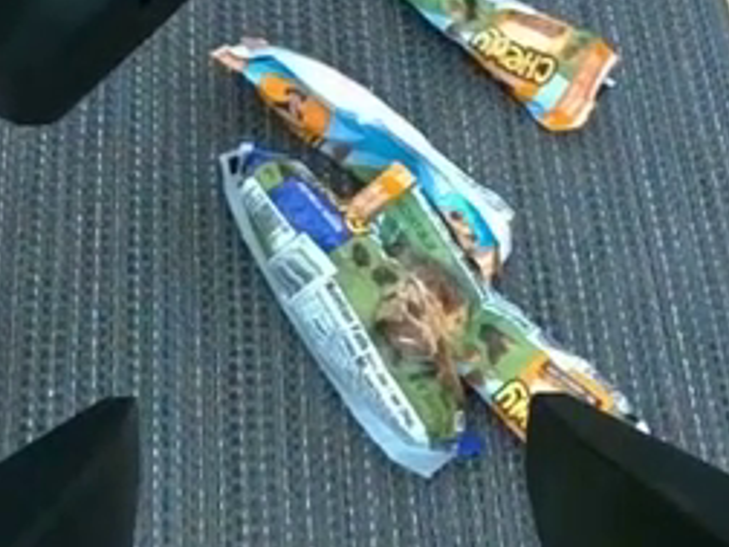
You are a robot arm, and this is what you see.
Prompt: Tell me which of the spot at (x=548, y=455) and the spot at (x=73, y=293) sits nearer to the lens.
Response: The spot at (x=548, y=455) is in front.

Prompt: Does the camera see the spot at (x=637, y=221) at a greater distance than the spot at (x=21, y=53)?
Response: yes

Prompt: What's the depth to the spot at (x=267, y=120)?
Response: 37 centimeters from the camera.

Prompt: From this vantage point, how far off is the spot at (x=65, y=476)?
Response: Roughly 8 centimeters from the viewpoint.

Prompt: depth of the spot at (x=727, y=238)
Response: The depth is 39 centimeters.

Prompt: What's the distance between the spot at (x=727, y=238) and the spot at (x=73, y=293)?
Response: They're about 26 centimeters apart.

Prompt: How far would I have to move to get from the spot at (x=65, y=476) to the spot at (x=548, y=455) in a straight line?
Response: ~5 centimeters

